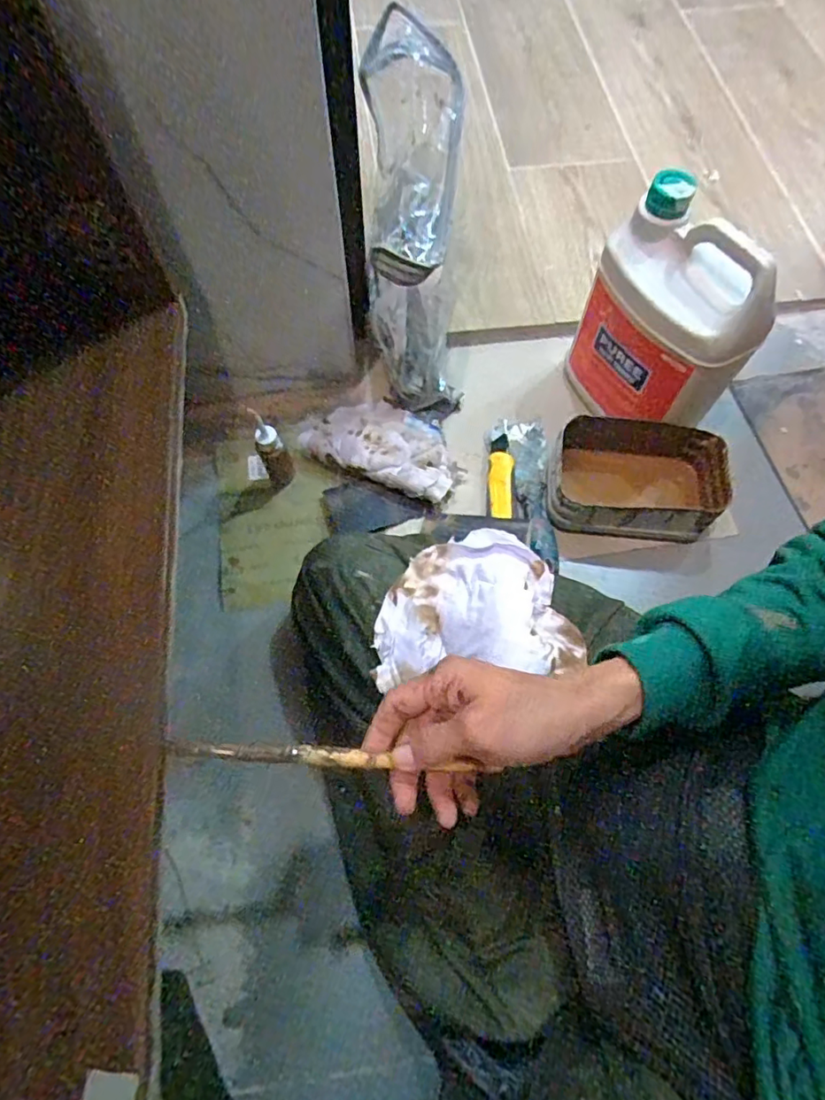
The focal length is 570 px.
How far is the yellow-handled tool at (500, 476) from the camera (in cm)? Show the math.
Opposite edges: (501, 434), (499, 519)
True span across the view ≈ 9.9 cm
Span in pixels = √((501 - 499)² + (519 - 434)²) = 85 px
Depth = focal length · true span / span in pixels = 570 · 9.9 / 85 = 66.4 cm
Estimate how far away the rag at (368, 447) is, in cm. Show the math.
Opposite edges: (304, 423), (456, 483)
True span across the view ≈ 19.5 cm
Span in pixels = √((456 - 304)² + (483 - 423)²) = 163 px
Depth = focal length · true span / span in pixels = 570 · 19.5 / 163 = 68.2 cm
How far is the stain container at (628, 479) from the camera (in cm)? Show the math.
Opposite edges: (547, 472), (732, 487)
True span across the view ≈ 20.6 cm
Span in pixels = √((732 - 547)² + (487 - 472)²) = 186 px
Depth = focal length · true span / span in pixels = 570 · 20.6 / 186 = 63.1 cm
